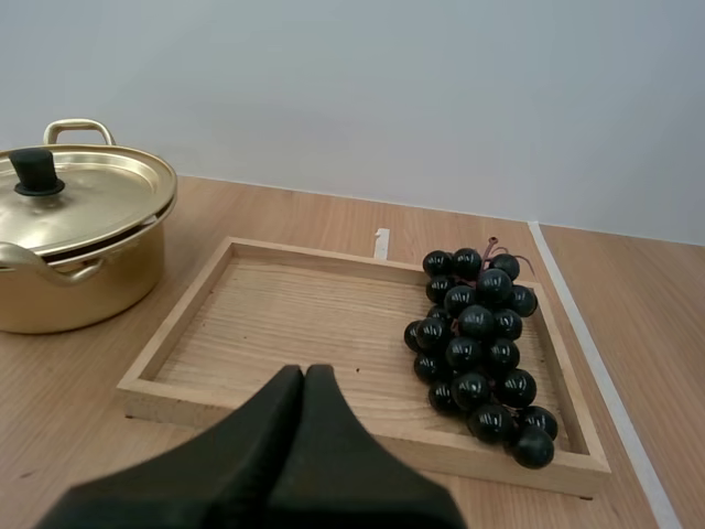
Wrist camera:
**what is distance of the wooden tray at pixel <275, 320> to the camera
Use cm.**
30.4 centimeters

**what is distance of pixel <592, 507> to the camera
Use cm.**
22.3 centimeters

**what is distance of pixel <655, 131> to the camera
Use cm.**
40.5 centimeters

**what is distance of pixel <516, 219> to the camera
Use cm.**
47.7 centimeters

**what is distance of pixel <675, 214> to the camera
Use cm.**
45.0 centimeters

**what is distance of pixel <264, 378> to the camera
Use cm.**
26.1 centimeters

